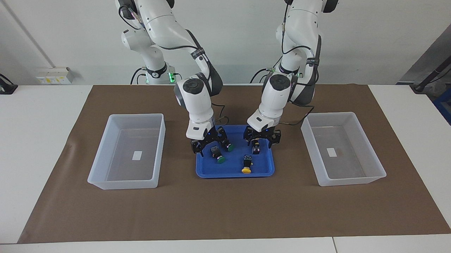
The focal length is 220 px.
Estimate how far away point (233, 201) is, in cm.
86.0
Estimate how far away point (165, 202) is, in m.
0.85
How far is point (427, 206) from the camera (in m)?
0.87
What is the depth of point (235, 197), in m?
0.87
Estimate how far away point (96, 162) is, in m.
0.85
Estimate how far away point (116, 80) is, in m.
1.99
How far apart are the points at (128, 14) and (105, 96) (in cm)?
55.6
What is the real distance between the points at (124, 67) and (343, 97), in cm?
170.4
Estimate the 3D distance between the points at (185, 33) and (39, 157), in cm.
84.2
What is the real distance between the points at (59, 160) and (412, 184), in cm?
153.4
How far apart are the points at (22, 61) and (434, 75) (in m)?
2.87
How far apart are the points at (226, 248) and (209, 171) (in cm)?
30.0
